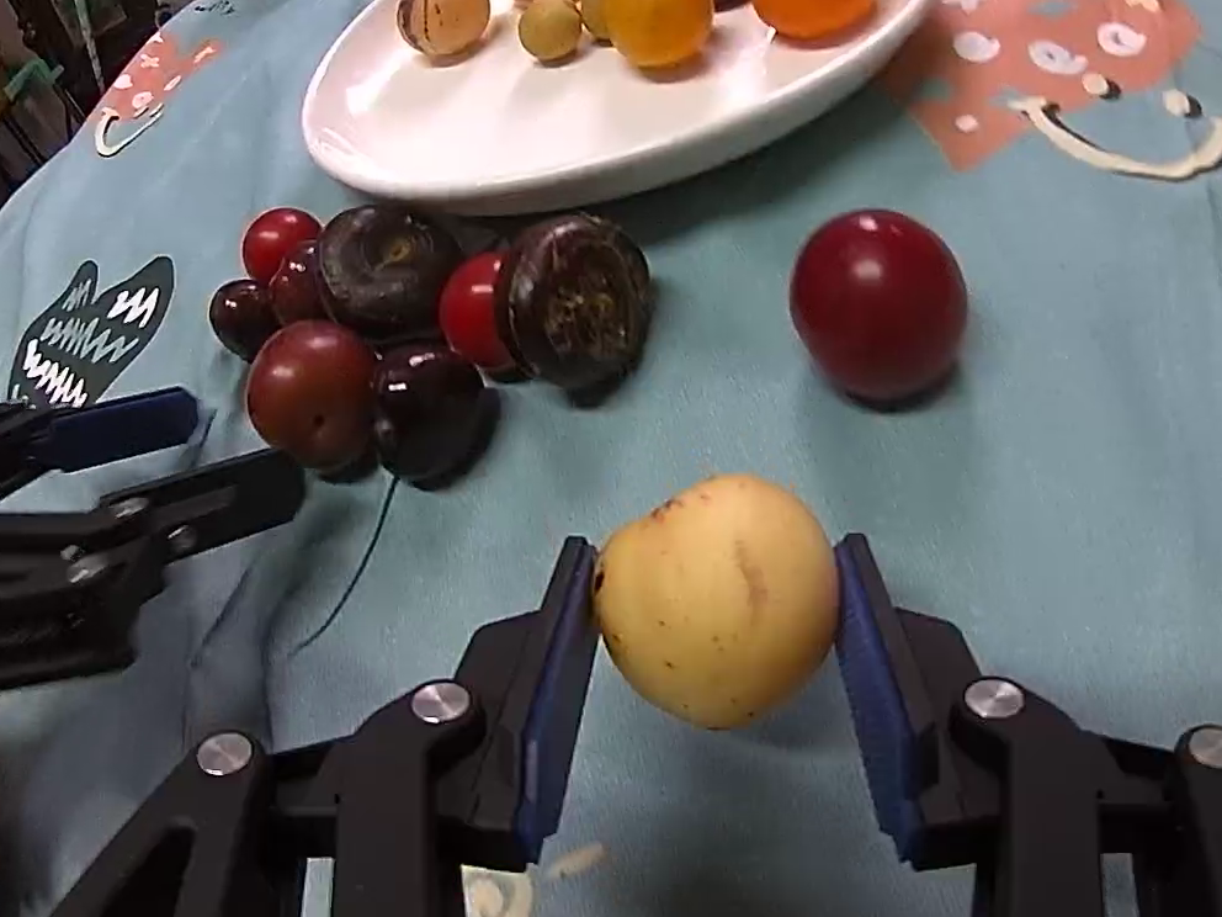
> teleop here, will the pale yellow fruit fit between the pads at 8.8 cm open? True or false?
True
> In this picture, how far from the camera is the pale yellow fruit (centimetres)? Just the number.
9.7
